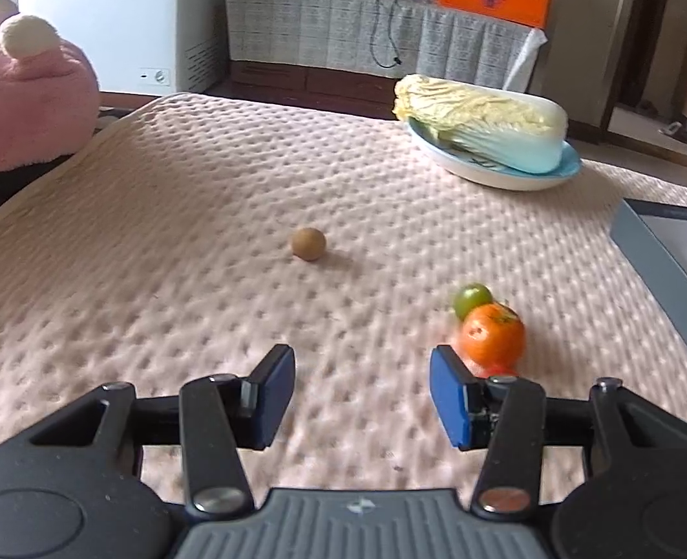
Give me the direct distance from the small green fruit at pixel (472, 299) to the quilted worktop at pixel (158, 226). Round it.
24 centimeters
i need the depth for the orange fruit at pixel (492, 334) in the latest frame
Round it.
26 centimeters
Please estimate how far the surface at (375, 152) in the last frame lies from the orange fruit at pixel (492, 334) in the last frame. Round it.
30 centimeters
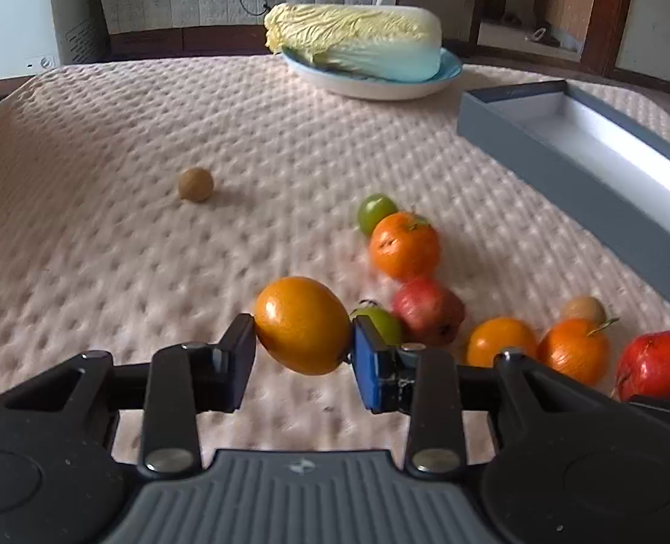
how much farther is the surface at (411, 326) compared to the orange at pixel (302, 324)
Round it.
7 centimeters
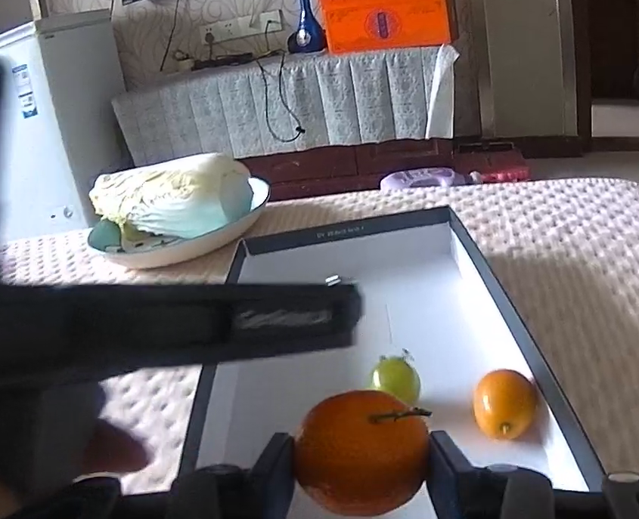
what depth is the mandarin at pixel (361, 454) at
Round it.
12 centimeters
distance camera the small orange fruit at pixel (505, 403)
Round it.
25 centimeters
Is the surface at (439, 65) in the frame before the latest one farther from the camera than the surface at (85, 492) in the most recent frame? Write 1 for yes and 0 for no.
1
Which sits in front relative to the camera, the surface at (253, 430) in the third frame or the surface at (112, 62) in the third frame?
the surface at (253, 430) in the third frame
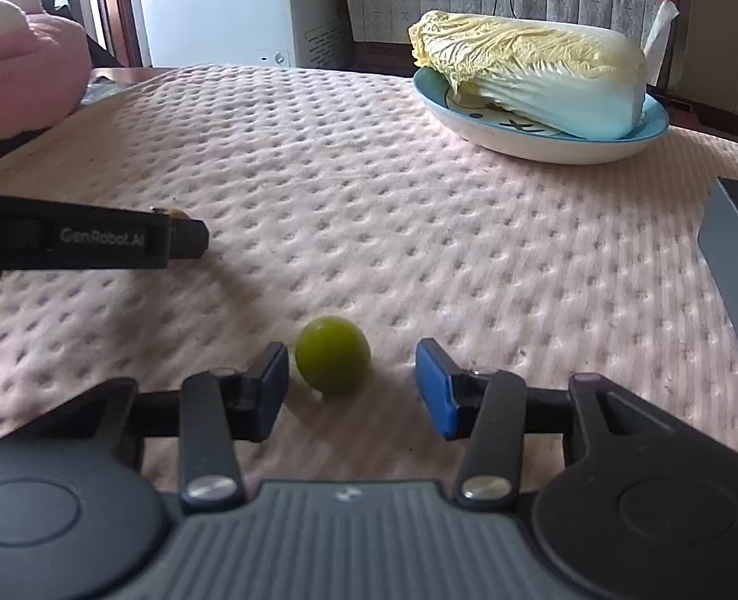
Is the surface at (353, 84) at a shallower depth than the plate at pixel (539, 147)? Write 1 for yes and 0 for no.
0
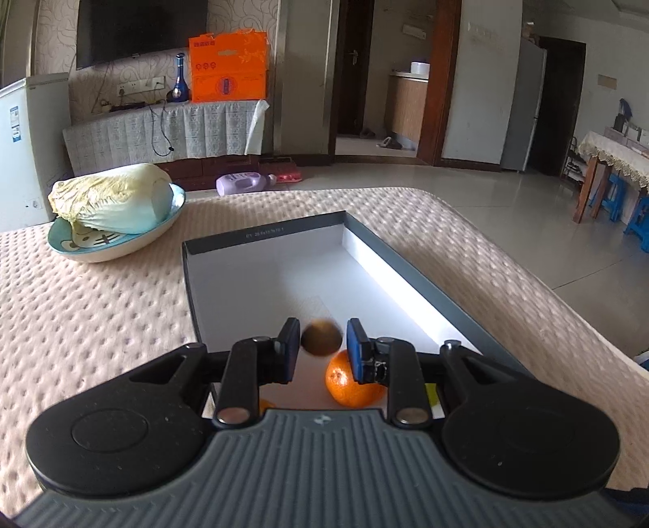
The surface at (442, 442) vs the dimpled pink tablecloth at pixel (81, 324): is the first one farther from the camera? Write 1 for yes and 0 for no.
0
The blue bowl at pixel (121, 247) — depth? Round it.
27 centimeters
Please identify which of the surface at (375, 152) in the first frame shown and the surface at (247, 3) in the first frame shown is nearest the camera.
the surface at (375, 152) in the first frame shown
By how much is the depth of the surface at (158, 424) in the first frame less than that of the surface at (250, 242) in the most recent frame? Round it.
19 centimeters
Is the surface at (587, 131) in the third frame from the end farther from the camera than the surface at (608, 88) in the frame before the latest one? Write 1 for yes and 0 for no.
1
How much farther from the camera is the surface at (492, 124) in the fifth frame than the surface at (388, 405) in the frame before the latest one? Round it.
218 centimeters
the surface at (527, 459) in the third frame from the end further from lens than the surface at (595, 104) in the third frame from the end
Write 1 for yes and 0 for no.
0
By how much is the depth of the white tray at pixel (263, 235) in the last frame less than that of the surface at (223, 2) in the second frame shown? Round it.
119 centimeters
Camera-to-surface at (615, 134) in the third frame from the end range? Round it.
228 centimeters
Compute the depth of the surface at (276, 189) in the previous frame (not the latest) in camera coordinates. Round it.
27 centimeters
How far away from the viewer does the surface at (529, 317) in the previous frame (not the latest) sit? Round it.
19 centimeters
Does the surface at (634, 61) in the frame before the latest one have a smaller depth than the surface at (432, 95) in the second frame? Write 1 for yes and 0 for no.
1
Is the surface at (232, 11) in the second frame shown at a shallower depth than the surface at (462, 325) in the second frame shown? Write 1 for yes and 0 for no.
0
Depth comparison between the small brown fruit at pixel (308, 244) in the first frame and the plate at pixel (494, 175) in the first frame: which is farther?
the plate
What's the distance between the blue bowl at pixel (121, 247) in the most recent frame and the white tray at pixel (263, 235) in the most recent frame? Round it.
16 centimeters
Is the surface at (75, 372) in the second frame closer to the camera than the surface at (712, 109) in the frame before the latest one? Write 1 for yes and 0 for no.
1
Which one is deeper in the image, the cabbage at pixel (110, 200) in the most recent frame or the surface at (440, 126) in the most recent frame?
the surface at (440, 126) in the most recent frame
